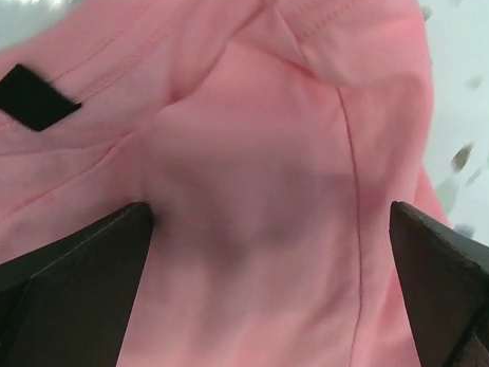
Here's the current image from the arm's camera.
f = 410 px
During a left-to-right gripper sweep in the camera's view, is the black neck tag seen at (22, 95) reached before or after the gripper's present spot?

before

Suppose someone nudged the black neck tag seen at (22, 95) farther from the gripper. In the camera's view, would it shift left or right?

left

